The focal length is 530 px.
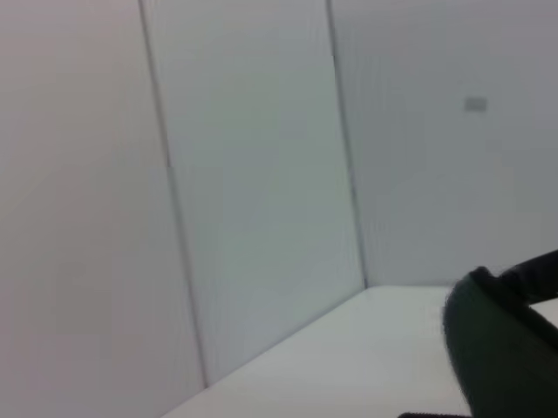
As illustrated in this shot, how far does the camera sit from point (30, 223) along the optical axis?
461 mm

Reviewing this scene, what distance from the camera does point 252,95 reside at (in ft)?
2.216

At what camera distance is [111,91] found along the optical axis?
0.519 meters

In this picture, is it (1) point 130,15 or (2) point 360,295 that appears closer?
(1) point 130,15

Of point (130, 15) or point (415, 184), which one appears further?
point (415, 184)

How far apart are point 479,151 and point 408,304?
24.5 centimetres

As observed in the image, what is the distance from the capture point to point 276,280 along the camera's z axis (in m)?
0.717

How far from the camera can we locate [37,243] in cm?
46.6

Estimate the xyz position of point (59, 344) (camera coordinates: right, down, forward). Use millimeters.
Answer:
(-193, 120, 484)

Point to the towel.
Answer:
[497, 348]

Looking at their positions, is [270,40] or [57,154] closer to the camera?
[57,154]

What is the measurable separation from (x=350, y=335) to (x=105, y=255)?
35.0 centimetres

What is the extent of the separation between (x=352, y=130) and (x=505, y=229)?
10.16 inches

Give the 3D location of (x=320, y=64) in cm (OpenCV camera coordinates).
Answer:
(7.0, -21.9, 79.1)

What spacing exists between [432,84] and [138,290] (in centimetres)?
48.4

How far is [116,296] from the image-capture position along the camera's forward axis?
20.74 inches

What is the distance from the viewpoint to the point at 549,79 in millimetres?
674

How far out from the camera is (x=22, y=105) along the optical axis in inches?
17.85
